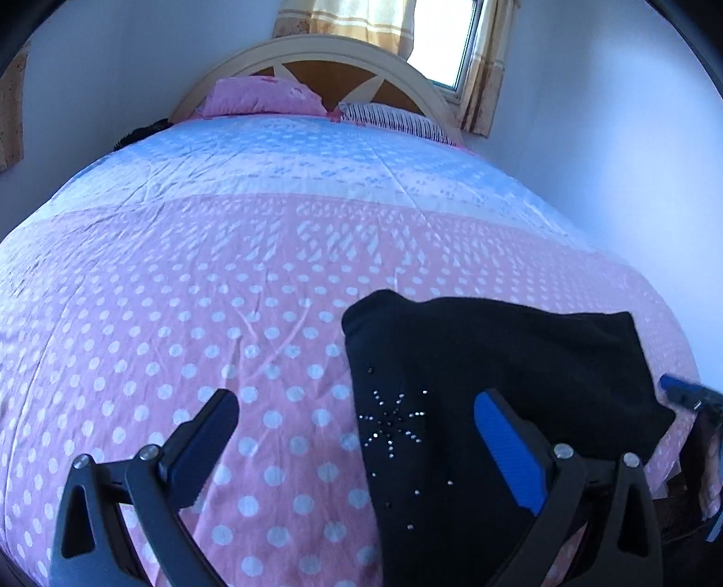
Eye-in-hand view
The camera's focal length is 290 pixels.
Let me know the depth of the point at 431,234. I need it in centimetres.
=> Depth: 38.2 cm.
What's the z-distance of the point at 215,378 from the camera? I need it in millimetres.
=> Somewhere near 149 mm.
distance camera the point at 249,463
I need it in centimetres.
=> Somewhere near 11.6 cm.
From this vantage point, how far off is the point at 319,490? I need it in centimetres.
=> It's 11.3 cm away.
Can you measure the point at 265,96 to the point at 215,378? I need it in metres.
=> Estimated: 1.385 m.
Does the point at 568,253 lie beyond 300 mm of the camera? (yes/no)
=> Yes
